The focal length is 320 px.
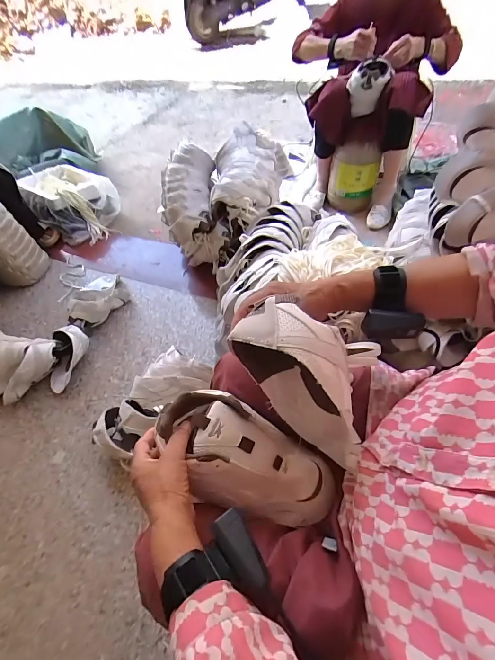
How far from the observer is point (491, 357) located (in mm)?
251

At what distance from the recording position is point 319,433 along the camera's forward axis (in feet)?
1.420

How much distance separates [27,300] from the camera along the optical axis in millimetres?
1201

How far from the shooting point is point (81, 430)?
909 millimetres

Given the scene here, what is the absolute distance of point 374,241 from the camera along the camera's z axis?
139.7cm

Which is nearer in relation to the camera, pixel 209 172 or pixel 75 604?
pixel 75 604

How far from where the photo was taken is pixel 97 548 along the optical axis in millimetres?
732

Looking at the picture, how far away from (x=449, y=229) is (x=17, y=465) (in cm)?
116.2

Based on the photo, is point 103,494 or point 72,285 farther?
point 72,285

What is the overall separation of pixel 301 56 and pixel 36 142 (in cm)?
130.0

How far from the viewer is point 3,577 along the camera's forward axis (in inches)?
28.50

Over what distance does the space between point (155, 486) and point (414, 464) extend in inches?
9.87

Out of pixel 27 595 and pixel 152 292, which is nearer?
pixel 27 595

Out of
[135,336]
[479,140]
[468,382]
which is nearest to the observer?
[468,382]

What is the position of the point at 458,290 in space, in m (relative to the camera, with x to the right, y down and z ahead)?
(0.248, -0.046, 0.377)

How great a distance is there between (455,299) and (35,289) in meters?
1.359

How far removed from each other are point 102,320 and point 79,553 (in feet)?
2.109

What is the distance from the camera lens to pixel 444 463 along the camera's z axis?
0.229 m

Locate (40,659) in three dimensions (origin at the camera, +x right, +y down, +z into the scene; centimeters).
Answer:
(-41.1, 65.5, 63.6)

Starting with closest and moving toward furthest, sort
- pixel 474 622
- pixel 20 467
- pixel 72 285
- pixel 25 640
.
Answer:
pixel 474 622
pixel 25 640
pixel 20 467
pixel 72 285

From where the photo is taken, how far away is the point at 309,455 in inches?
17.27

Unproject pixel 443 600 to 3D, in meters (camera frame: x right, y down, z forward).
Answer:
(0.119, 0.163, 0.193)

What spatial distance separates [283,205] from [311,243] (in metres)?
0.165
